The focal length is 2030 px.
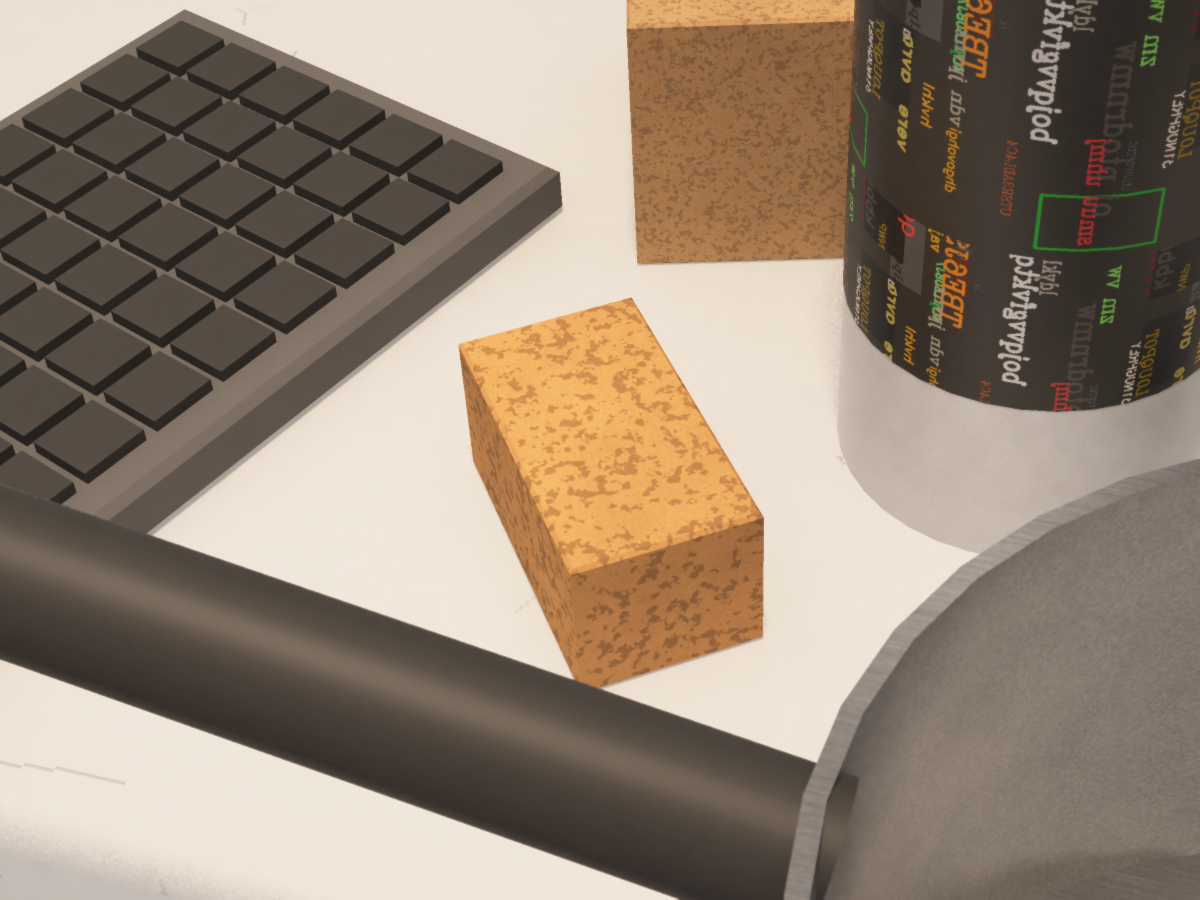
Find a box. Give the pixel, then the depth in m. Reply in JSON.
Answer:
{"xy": [613, 493], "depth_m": 0.373}

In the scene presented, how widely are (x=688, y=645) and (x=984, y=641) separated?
0.356 feet

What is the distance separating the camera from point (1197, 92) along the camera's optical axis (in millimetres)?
330

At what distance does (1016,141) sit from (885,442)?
8.3 centimetres

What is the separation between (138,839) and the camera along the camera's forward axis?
36.4cm

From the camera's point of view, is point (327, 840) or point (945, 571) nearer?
point (327, 840)

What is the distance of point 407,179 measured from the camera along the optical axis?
48.2cm

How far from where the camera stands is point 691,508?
369 millimetres

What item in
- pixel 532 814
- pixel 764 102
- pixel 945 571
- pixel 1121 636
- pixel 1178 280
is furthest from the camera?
pixel 764 102

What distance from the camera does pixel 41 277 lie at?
459 mm

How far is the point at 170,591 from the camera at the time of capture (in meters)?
0.26

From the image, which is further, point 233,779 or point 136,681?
point 233,779

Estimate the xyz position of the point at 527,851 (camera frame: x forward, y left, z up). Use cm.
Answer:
(35.8, 1.3, -7.1)

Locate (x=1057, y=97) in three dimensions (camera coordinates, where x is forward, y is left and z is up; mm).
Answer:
(328, -74, 57)

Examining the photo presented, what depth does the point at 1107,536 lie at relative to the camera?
0.28 metres

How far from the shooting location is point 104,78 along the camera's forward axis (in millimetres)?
515

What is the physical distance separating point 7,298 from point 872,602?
0.20 m

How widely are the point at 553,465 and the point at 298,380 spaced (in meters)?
0.08
